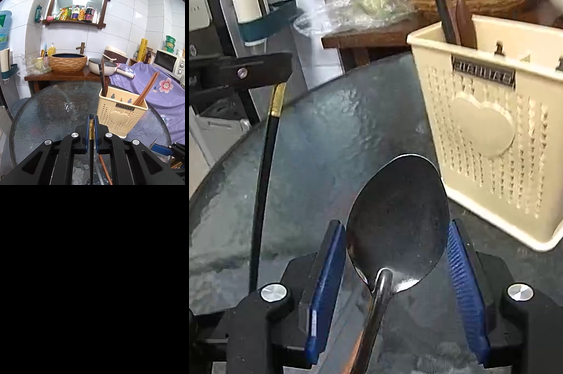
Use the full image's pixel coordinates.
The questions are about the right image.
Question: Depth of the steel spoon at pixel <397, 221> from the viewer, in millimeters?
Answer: About 126 mm

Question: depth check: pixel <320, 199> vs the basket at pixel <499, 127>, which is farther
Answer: Pixel <320, 199>

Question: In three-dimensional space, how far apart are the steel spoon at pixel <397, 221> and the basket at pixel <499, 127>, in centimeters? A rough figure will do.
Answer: About 12 cm

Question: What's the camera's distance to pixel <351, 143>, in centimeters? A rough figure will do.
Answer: About 44 cm

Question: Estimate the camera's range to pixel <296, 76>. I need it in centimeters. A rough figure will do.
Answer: About 107 cm

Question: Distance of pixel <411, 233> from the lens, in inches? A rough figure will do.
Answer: About 5 in

